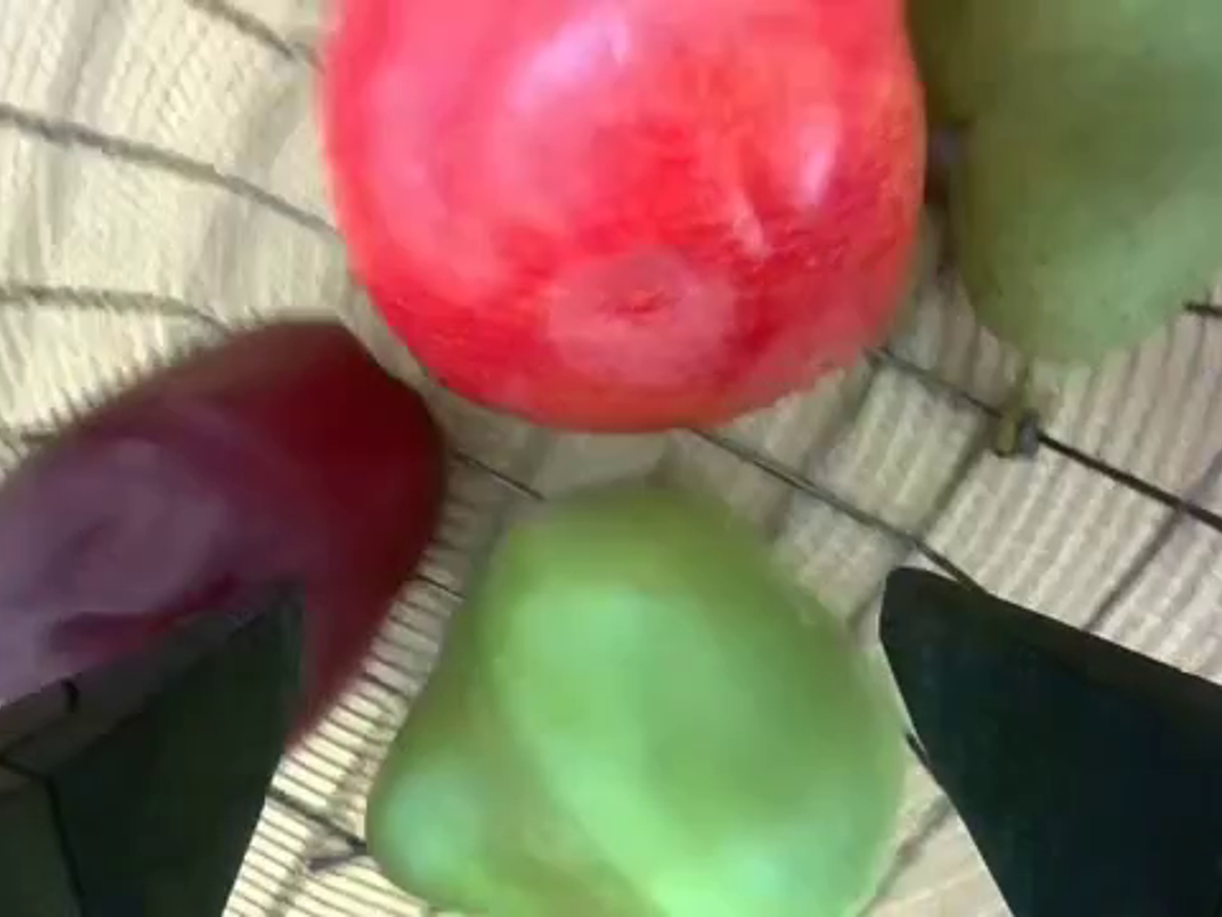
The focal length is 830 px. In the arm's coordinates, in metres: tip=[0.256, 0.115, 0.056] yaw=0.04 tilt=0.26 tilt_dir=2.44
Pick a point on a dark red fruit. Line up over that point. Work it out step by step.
Dark red fruit: at (192, 513)
Spot straight below the gripper: (625, 505)
Gap right in the image: about -0.058 m
Gap up in the image: about 0.011 m
Image right, in the arm's axes = (cos(yaw), sin(yaw)) = (cos(0.04), sin(0.04)) = (0.999, 0.040)
Image up, in the arm's axes = (-sin(yaw), cos(yaw)) = (-0.040, 0.999)
Move = gap right * image right + gap up * image up = -0.058 * (0.999, 0.040) + 0.011 * (-0.040, 0.999) = (-0.058, 0.009) m
Target = tip + move = (0.256, 0.115) + (-0.058, 0.009) = (0.198, 0.124) m
Length of the move = sqrt((-0.058)^2 + 0.009^2) = 0.059 m
Lined up before moving (within 0.02 m)? 0.059 >= 0.02, so no
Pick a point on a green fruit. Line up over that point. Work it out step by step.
Green fruit: at (653, 701)
Spot straight below the gripper: (625, 505)
Gap right in the image: about 0.008 m
Gap up in the image: about -0.012 m
Image right, in the arm's axes = (cos(yaw), sin(yaw)) = (cos(0.04), sin(0.04)) = (0.999, 0.040)
Image up, in the arm's axes = (-sin(yaw), cos(yaw)) = (-0.040, 0.999)
Move = gap right * image right + gap up * image up = 0.008 * (0.999, 0.040) + (-0.012) * (-0.040, 0.999) = (0.008, -0.012) m
Target = tip + move = (0.256, 0.115) + (0.008, -0.012) = (0.264, 0.103) m
Length of the move = sqrt(0.008^2 + (-0.012)^2) = 0.014 m
Lined up before moving (within 0.02 m)? 0.014 < 0.02, so yes
